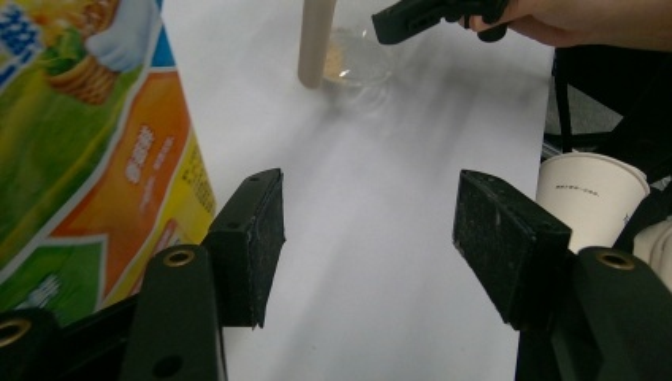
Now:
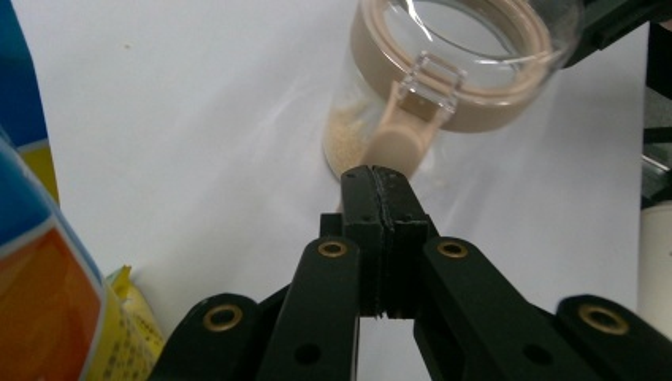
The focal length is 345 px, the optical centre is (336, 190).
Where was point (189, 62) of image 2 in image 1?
[200, 43]
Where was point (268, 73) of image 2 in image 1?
[261, 54]
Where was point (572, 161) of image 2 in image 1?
[492, 125]
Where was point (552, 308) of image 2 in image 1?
hidden
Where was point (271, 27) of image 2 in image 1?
[263, 21]
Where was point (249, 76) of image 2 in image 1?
[247, 55]
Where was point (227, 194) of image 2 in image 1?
[232, 135]
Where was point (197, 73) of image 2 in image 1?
[206, 51]
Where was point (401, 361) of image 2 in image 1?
[361, 249]
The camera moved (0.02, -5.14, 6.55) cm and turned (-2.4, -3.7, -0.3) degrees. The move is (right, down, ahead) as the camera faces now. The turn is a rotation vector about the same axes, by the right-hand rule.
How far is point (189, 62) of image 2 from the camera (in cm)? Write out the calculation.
Same point in image 1: (200, 43)
Lens distortion: small
Corrected for the turn = (200, 43) rotated by (2.4, 3.7, 0.3) degrees = (224, 29)
Shift in x = 224 − 189 = 35 px
Pixels from centre = 224 − 336 = -112 px
Depth = (focal length × move right − pixels from centre × move ahead) / shift = (345 × 0.02 − (-112) × 6.55) / 35 = (6.9 − (-733.6)) / 35 = 740.5 / 35 = 21.2 cm
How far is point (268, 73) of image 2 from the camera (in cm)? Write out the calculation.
Same point in image 1: (261, 54)
Lens distortion: small
Corrected for the turn = (261, 54) rotated by (2.4, 3.7, 0.3) degrees = (284, 38)
Shift in y = 38 − 73 = -35 px
Pixels from centre = 38 − 190 = -152 px
Depth = (focal length × move down − pixels from centre × move ahead) / shift = (345 × (-5.14) − (-152) × 6.55) / (-35) = (-1773.3 − (-995.6)) / (-35) = -777.7 / (-35) = 22.2 cm
